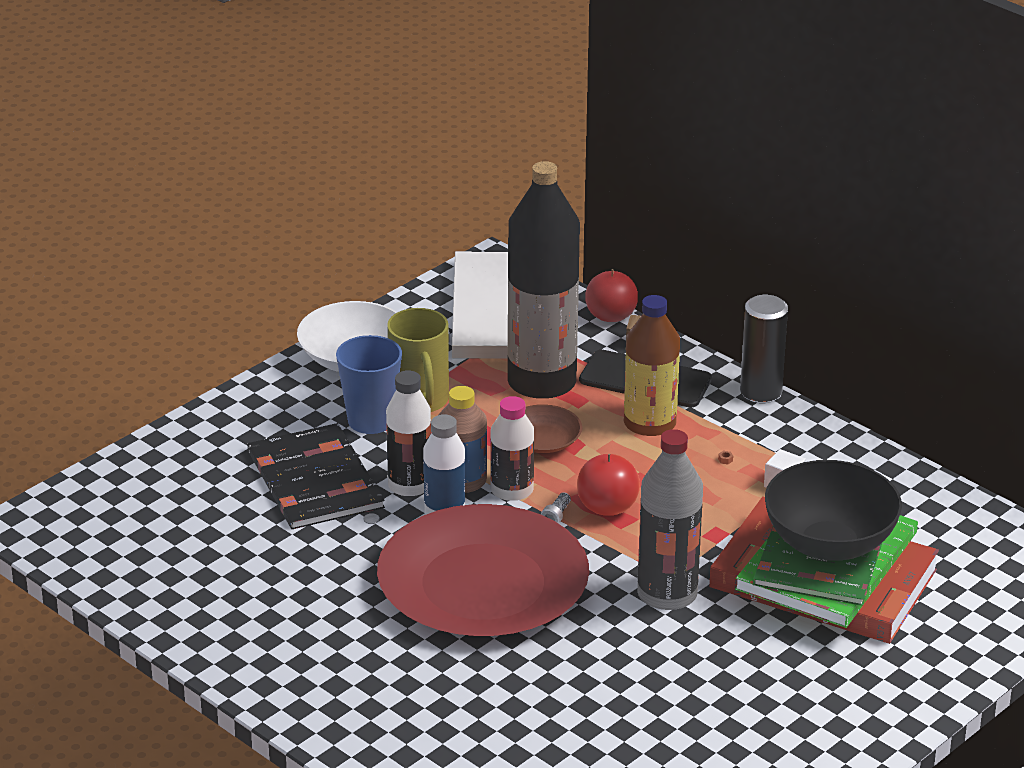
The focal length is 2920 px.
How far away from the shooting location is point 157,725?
14.129ft

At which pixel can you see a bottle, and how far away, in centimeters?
(670,527), 326.6 centimeters

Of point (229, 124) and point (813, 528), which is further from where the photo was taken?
point (229, 124)

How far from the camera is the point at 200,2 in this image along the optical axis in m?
6.203

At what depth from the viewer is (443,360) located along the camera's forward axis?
3625 mm

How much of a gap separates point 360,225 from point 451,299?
5.321 feet

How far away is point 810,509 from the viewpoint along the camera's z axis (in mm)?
3382

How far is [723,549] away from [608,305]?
1.687 feet

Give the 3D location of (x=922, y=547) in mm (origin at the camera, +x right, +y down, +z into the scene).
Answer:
(476, 190, 3385)

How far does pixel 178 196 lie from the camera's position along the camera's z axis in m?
5.547

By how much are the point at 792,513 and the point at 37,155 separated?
2683mm

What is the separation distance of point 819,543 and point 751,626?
0.130m

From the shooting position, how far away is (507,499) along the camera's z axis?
3.502 meters

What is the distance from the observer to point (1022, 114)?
351.1 cm

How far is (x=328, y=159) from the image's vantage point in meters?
5.664

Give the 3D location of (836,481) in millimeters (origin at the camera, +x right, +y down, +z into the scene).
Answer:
(377, 113, 3387)

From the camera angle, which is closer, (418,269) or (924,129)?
(924,129)
